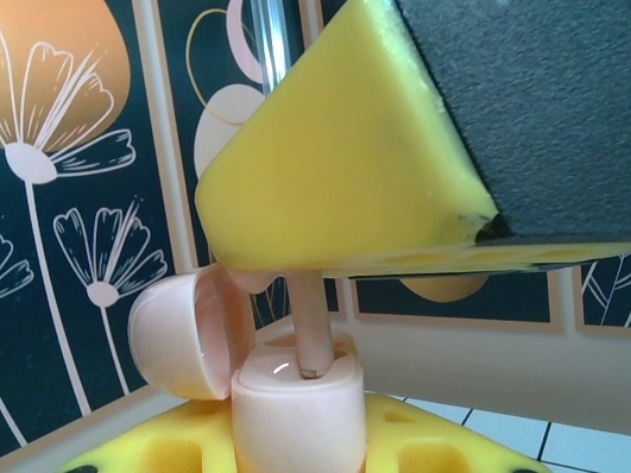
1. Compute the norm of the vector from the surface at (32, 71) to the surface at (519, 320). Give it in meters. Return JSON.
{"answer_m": 0.710}
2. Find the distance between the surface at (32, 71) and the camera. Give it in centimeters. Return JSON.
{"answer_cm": 50.9}
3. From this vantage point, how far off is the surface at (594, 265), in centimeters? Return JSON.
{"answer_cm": 63.6}
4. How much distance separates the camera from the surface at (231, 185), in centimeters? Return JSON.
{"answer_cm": 6.6}
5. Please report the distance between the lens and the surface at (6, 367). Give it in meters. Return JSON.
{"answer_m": 0.472}
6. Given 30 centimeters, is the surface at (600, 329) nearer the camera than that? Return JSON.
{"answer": false}
